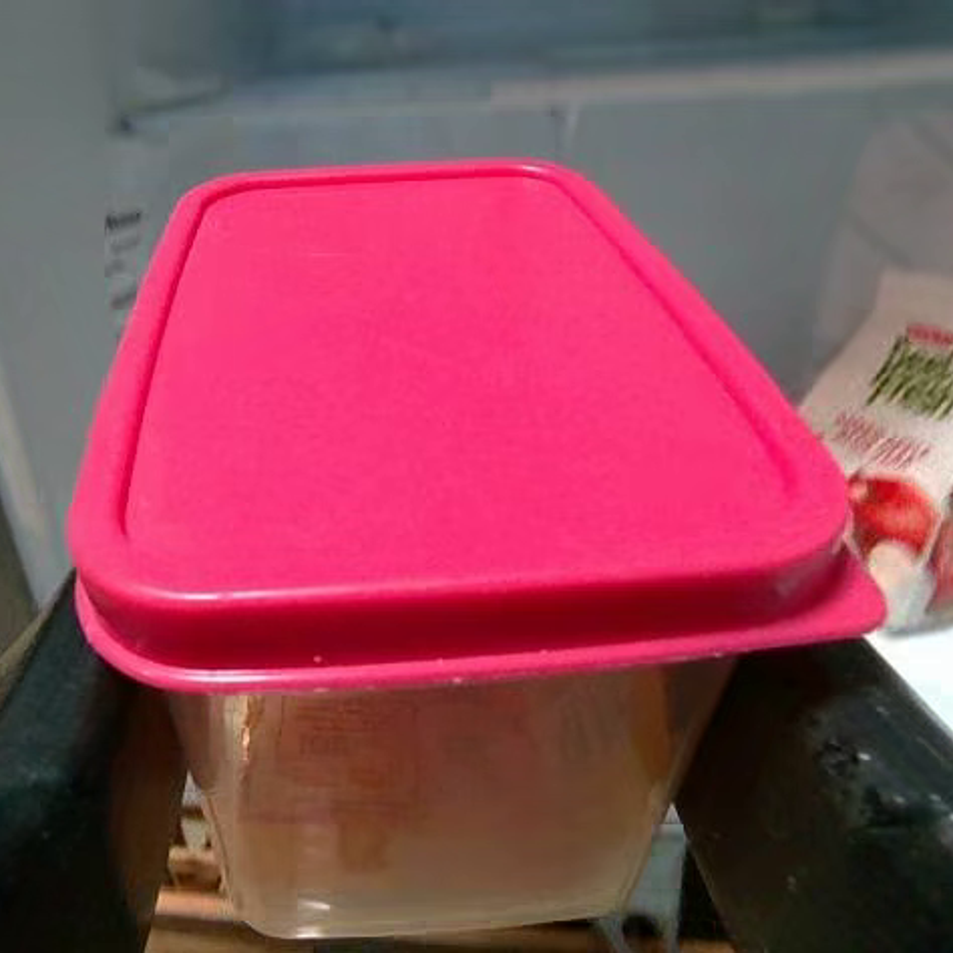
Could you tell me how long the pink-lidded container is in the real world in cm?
10.4 centimeters
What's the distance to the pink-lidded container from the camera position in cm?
6.3 centimeters
